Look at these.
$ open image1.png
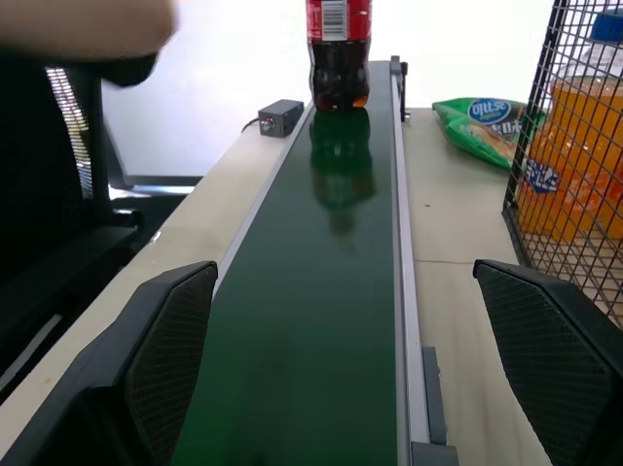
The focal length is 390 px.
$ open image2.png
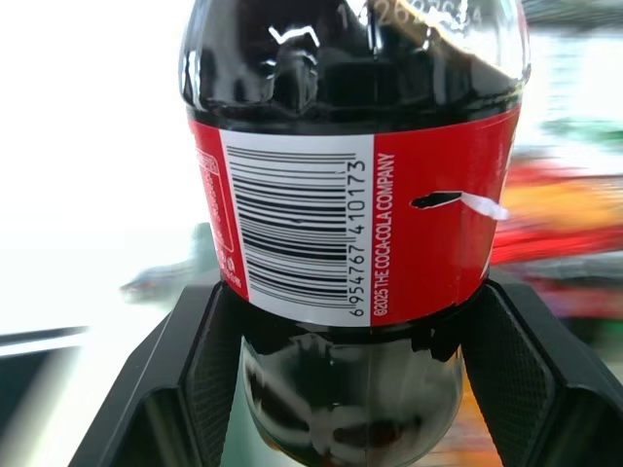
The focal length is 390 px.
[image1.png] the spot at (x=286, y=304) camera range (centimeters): 16.6
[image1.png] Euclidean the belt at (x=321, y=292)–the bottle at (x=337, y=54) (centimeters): 26.7
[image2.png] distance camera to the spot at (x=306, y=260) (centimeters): 6.1
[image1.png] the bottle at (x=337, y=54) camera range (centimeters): 35.4
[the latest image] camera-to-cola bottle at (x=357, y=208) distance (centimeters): 5.5
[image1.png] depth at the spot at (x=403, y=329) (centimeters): 15.1
